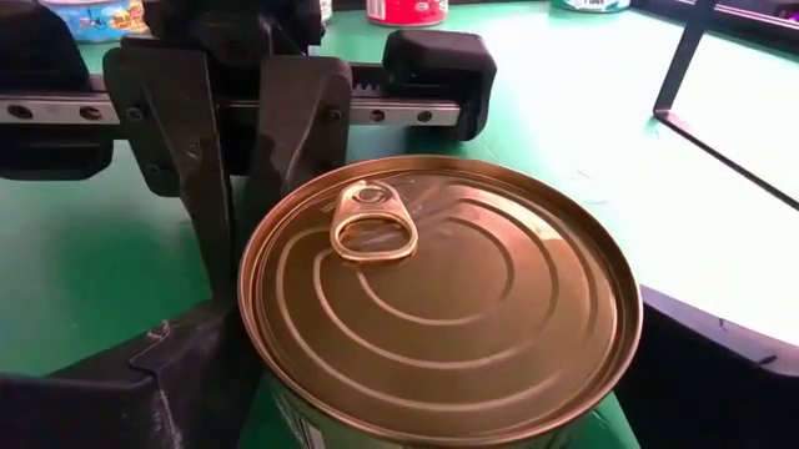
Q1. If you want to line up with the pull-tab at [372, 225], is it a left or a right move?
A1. left

